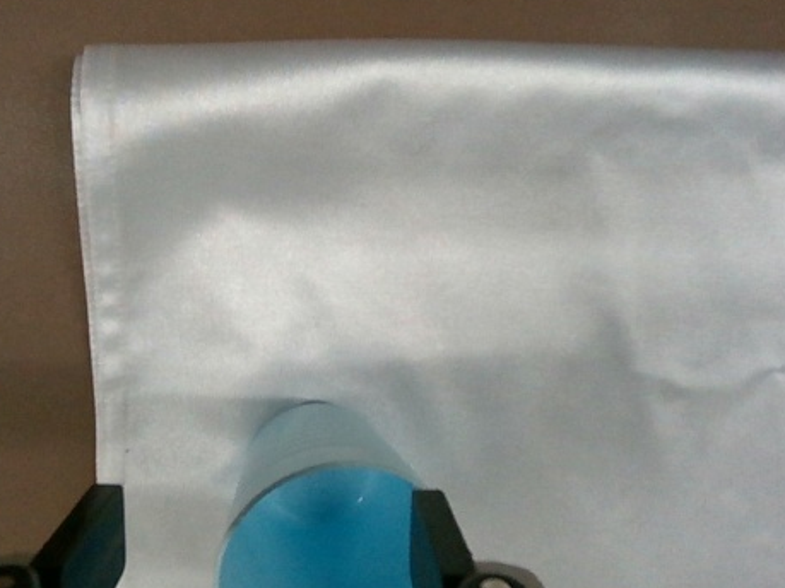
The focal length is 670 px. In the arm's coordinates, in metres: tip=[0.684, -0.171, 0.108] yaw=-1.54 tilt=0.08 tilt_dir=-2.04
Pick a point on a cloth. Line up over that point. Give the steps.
Cloth: at (560, 262)
Spot straight below the gripper: (265, 476)
Error right in the picture ≈ 0.121 m
Error up in the picture ≈ 0.054 m
Picture right, in the arm's axes = (cos(yaw), sin(yaw)) = (cos(-1.54), sin(-1.54)) = (0.031, -1.000)
Picture up, in the arm's axes = (-sin(yaw), cos(yaw)) = (1.000, 0.031)
Move = error right × picture right + error up × picture up = 0.121 × (0.031, -1.000) + 0.054 × (1.000, 0.031) = (0.058, -0.119) m
New position = tip + move = (0.684, -0.171) + (0.058, -0.119) = (0.742, -0.290) m
Length of the move = √(0.058² + (-0.119)²) = 0.132 m
Already lined up (within 0.02 m)? 0.132 ≥ 0.02, so no
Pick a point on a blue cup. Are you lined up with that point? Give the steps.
Blue cup: at (315, 587)
Spot straight below the gripper: (265, 476)
Error right in the picture ≈ 0.017 m
Error up in the picture ≈ -0.060 m
Picture right, in the arm's axes = (cos(yaw), sin(yaw)) = (cos(-1.54), sin(-1.54)) = (0.031, -1.000)
Picture up, in the arm's axes = (-sin(yaw), cos(yaw)) = (1.000, 0.031)
Move = error right × picture right + error up × picture up = 0.017 × (0.031, -1.000) + (-0.060) × (1.000, 0.031) = (-0.059, -0.019) m
New position = tip + move = (0.684, -0.171) + (-0.059, -0.019) = (0.625, -0.190) m
Length of the move = √((-0.059)² + (-0.019)²) = 0.062 m
Lined up (within 0.02 m)? 0.062 ≥ 0.02, so no
